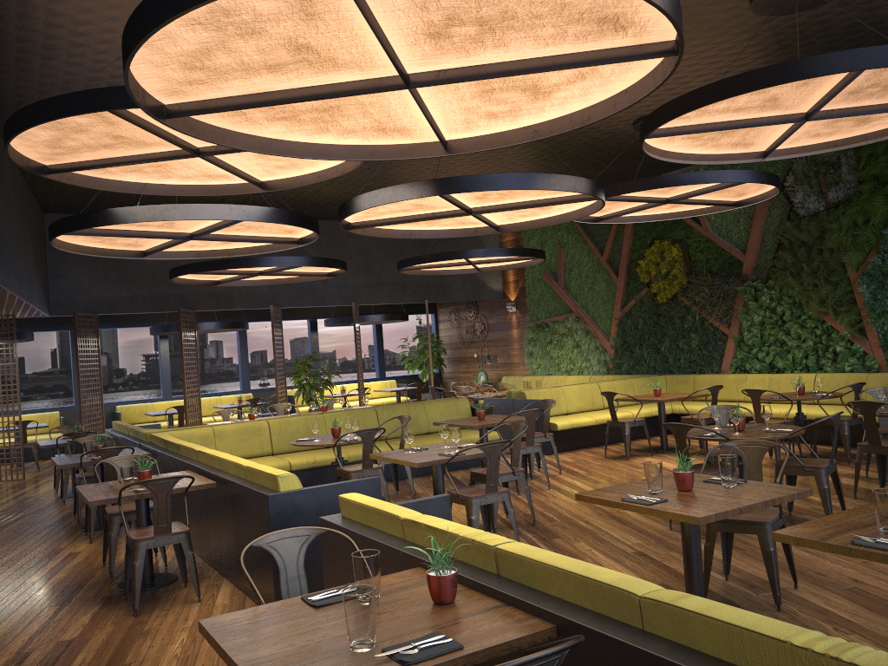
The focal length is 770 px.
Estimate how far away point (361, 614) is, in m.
2.297
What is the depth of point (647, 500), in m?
4.138
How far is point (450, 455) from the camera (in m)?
6.425
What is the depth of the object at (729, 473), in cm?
429.7
